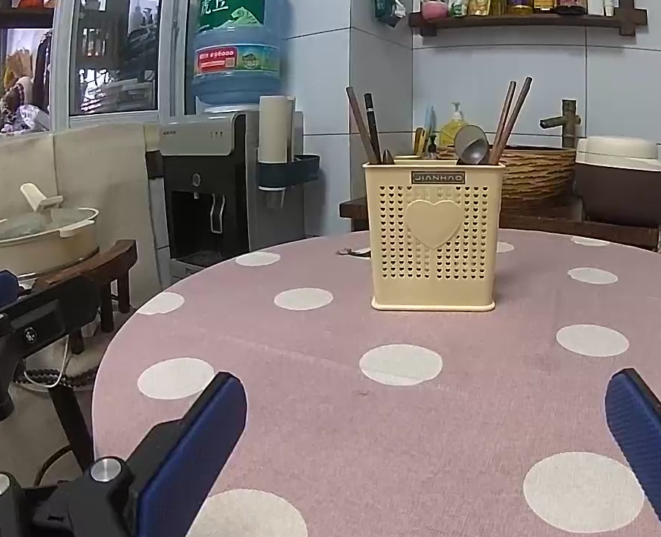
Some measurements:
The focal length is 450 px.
Which sits in front relative to the camera, the spot at 495,462 or the spot at 247,126?

The spot at 495,462.

How far does the camera sit from the spot at 594,104?

44.6 inches.

which one closer to camera, the spot at 236,464 or the spot at 280,339?

The spot at 236,464.

Tell me the distance from the viewpoint to the spot at 81,202.

41.9 inches.

